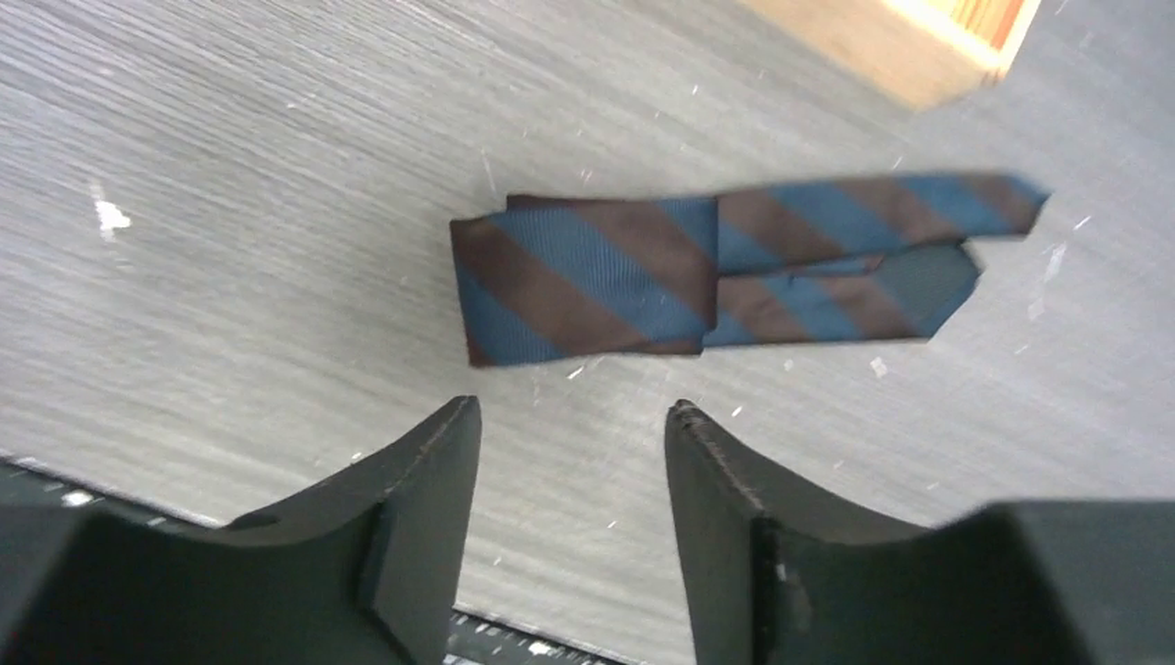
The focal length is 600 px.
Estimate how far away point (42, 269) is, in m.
0.22
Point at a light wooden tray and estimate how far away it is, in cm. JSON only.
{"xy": [931, 49], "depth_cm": 23.9}
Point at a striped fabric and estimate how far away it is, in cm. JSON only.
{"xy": [801, 262], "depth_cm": 27.8}
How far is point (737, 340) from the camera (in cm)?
27.4
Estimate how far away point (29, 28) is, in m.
0.21
